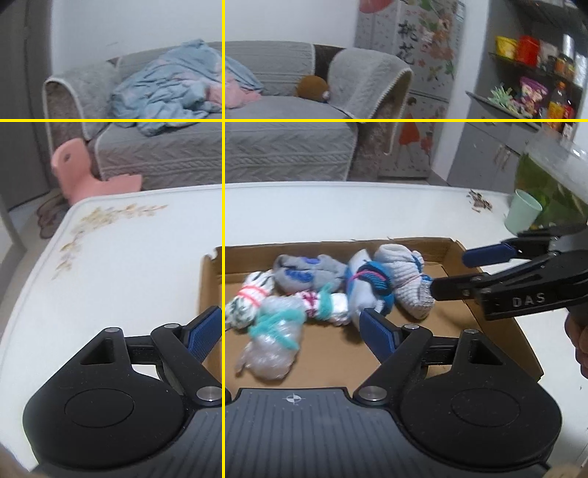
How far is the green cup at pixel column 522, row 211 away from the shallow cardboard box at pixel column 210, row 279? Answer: 23.1 inches
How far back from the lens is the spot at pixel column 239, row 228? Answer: 15.1 inches
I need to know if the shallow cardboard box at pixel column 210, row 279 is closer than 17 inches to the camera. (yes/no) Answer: yes
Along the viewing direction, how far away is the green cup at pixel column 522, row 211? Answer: 16.5 inches
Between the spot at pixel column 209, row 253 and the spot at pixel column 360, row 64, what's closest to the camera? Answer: the spot at pixel column 209, row 253
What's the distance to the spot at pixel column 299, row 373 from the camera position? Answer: 9.0 inches
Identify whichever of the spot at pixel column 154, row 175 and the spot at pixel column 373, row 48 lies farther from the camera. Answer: the spot at pixel column 373, row 48
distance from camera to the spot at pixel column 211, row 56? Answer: 45.1 inches
